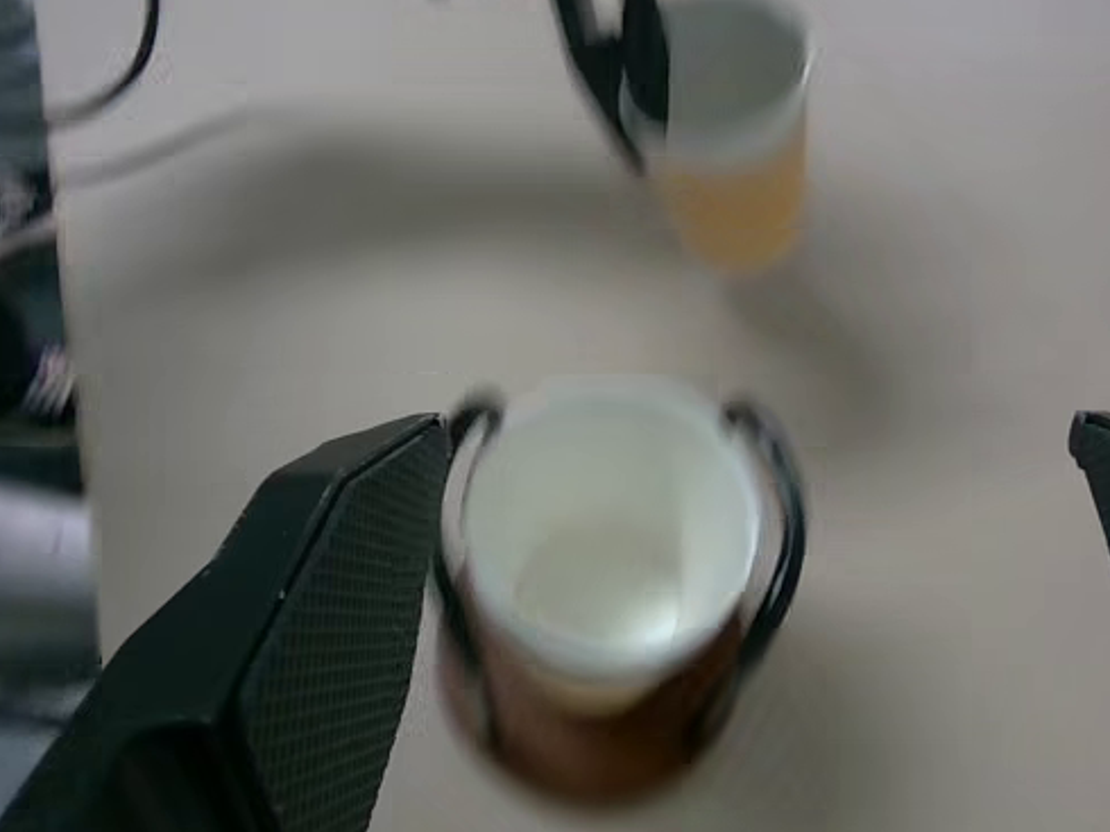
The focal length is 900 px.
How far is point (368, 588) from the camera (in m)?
0.08
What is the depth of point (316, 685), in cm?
6.6
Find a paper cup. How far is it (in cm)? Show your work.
Location: (730, 155)
Edges: (626, 125), (805, 134)
Apparent span = √((805 − 626)² + (134 − 125)²) = 179 px
Actual span ≈ 6.4 cm
Distance = focal length × actual span / apparent span = 900 × 6.4 / 179 = 32.2 cm
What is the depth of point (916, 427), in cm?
36.7
